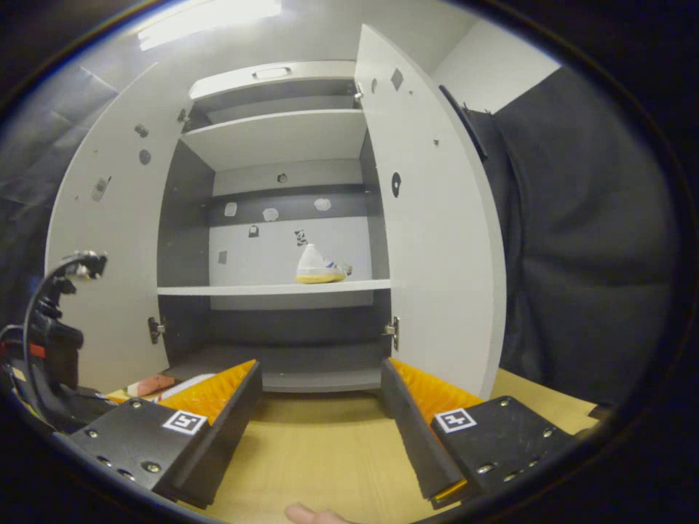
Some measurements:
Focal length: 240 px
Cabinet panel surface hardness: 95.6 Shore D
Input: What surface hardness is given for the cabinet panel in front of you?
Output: The cabinet panel's surface hardness is given as 95.6 Shore D.
Input: Compute the depth of the point at (413, 398) in camera coordinates. Reply in plain English.
Output: 0.09m or so.
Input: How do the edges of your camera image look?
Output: Dark and rounded off
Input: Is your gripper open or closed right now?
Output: Open
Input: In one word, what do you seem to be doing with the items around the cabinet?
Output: Organizing
Input: Find the depth of the yellow sole seen at (319, 279). Reply in plain English.
Output: 0.40m, roughly.
